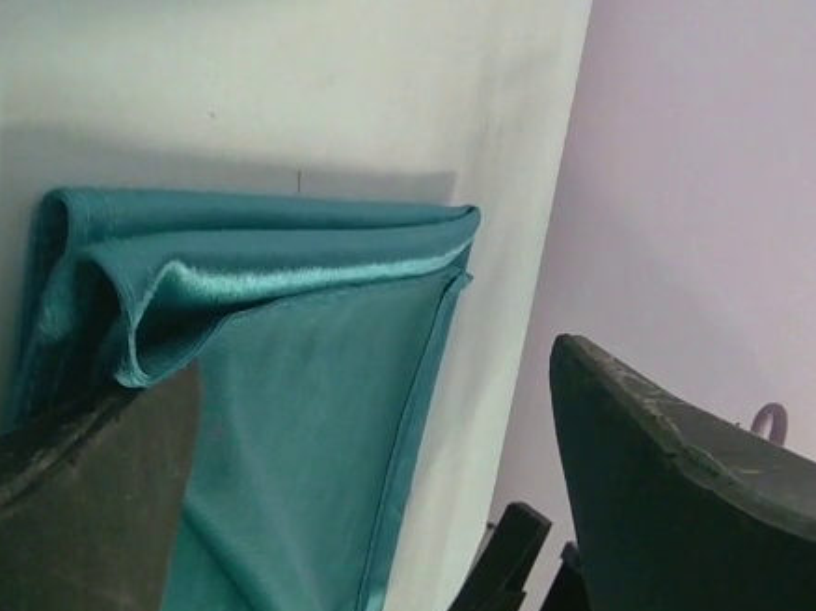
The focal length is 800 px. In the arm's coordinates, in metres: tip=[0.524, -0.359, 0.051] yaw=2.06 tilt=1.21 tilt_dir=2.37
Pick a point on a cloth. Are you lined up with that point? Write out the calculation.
Cloth: pixel (291, 289)
Where the gripper would land if it went straight down: (246, 319)
Error right in the picture ≈ 0.017 m
Error up in the picture ≈ -0.004 m
Picture right, in the arm's axes = (cos(yaw), sin(yaw)) = (cos(2.06), sin(2.06)) = (-0.470, 0.883)
Picture up, in the arm's axes = (-sin(yaw), cos(yaw)) = (-0.883, -0.470)
Move = error right × picture right + error up × picture up = 0.017 × (-0.470, 0.883) + (-0.004) × (-0.883, -0.470) = (-0.004, 0.017) m
Target = tip + move = (0.524, -0.359) + (-0.004, 0.017) = (0.520, -0.342) m
Distance to move = √((-0.004)² + 0.017²) = 0.017 m
Lined up (within 0.02 m)? 0.017 < 0.02, so yes
